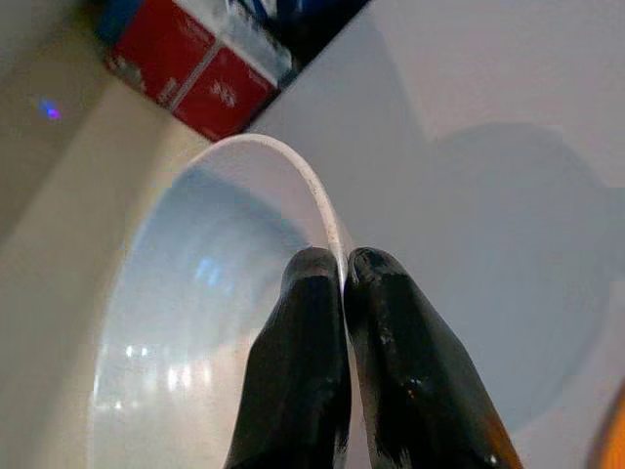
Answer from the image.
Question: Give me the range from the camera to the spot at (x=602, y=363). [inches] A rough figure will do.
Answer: I'd estimate 5 inches.

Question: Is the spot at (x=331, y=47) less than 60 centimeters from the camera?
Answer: Yes

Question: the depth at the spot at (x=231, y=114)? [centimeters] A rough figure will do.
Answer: 65 centimeters from the camera.

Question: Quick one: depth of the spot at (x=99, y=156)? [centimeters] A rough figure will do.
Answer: Roughly 51 centimeters from the viewpoint.

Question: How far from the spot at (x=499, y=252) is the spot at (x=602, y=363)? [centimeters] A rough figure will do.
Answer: Close to 6 centimeters.

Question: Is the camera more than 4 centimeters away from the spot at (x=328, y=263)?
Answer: Yes

